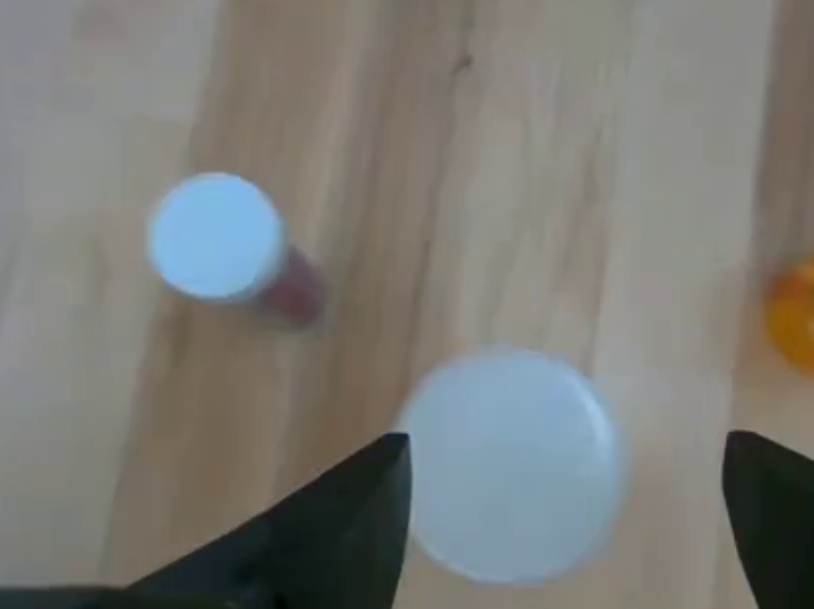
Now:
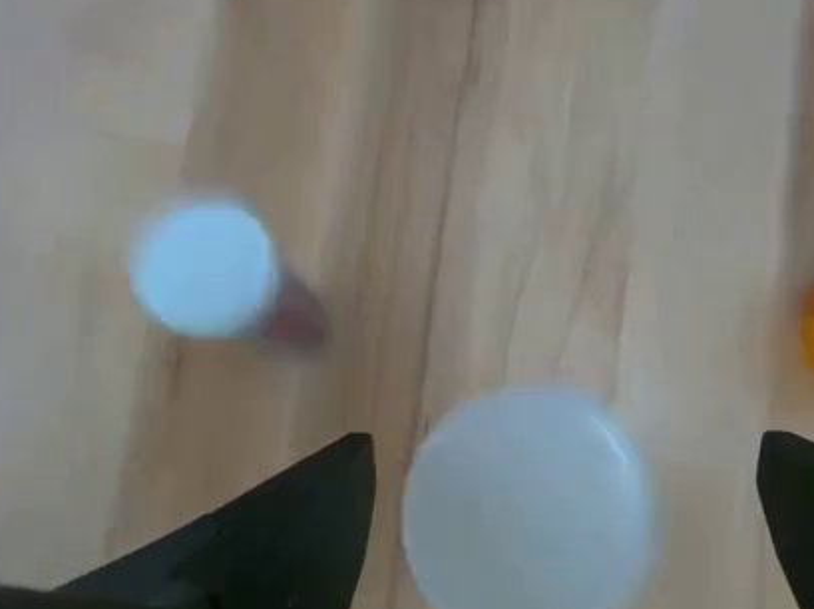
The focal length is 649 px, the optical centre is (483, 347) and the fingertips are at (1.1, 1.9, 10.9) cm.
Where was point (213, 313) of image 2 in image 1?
[222, 280]
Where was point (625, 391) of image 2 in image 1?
[601, 370]
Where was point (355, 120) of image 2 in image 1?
[354, 108]
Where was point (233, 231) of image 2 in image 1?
[244, 203]
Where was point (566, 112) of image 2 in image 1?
[551, 104]
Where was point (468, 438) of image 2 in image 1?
[447, 399]
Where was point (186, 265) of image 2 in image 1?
[196, 235]
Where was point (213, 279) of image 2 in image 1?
[222, 249]
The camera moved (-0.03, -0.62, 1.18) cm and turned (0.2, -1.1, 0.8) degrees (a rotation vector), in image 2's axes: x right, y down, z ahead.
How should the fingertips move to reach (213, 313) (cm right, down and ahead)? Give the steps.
Match in image 1: (222, 280)
Lens distortion: small
Corrected for the turn = (222, 280) rotated by (-0.2, 1.1, -0.8) degrees = (236, 286)
Disparity in y = 286 - 313 = -27 px
Pixels from centre = 286 - 347 = -61 px
Depth = (focal length * move down - pixels from centre * move ahead) / disparity = (649 * (-0.62) - (-61) * 1.18) / (-27) = (-402.38 - (-71.98)) / (-27) = -330.4 / (-27) = 12.2 cm
Right of the camera = (x - centre x) * depth / focal length = (213 - 483) * 12.2 / 649 = -5.1 cm
Down from the camera = (y - centre y) * depth / focal length = (313 - 347) * 12.2 / 649 = -0.6 cm
Offset = (right, down, depth) - fingertips = (-5.1, -0.6, 12.2) - (1.1, 1.9, 10.9) = (-6.2, -2.5, 1.3) cm
Between the fingers? no
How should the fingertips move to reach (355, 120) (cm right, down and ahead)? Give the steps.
Match in image 1: (354, 108)
Lens distortion: small
Corrected for the turn = (354, 108) rotated by (-0.2, 1.1, -0.8) degrees = (364, 113)
Disparity in x = 364 - 355 = 9 px, too small to triangulate
Depth by eye ≈ 19.3 cm
Right of the camera = (x - centre x) * depth / focal length = (355 - 483) * 19.3 / 649 = -3.8 cm
Down from the camera = (y - centre y) * depth / focal length = (120 - 347) * 19.3 / 649 = -6.8 cm
Offset = (right, down, depth) - fingertips = (-3.8, -6.8, 19.3) - (1.1, 1.9, 10.9) = (-4.9, -8.7, 8.4) cm
Between the fingers? no
